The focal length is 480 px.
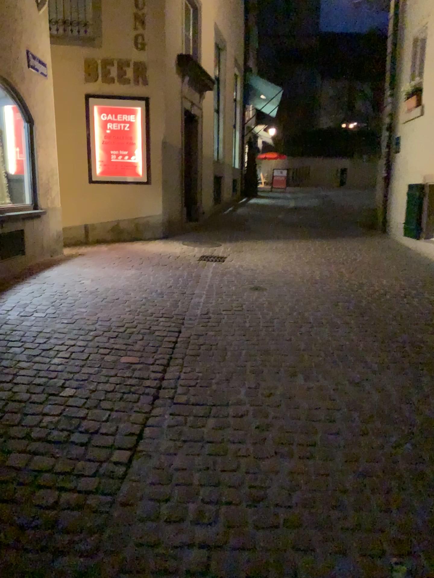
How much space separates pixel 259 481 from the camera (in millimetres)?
2018

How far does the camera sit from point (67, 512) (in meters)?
1.81

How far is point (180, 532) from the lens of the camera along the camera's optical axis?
1734 millimetres

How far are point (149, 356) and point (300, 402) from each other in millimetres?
1123

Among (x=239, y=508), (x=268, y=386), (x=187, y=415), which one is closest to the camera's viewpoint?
(x=239, y=508)

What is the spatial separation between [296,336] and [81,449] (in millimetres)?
1997

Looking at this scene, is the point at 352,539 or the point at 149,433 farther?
the point at 149,433

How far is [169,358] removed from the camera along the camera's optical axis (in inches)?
129

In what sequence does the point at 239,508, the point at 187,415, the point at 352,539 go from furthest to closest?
the point at 187,415 → the point at 239,508 → the point at 352,539

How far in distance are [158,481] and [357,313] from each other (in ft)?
8.97

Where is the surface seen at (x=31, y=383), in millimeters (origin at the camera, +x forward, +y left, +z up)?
(2766, 1066, -585)

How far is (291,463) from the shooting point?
7.01 feet

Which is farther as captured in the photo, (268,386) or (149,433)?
(268,386)

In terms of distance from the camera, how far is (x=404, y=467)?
210 centimetres

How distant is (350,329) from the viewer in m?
3.85

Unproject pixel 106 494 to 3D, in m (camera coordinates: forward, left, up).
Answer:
(1.93, 0.44, -0.85)

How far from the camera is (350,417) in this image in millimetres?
2504

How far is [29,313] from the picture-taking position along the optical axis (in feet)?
13.0

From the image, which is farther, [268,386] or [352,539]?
[268,386]

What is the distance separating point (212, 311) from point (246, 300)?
1.66ft

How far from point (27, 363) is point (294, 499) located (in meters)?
1.92

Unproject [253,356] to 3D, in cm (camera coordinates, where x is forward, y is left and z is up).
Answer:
(334, -26, -52)

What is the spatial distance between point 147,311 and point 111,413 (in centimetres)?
173
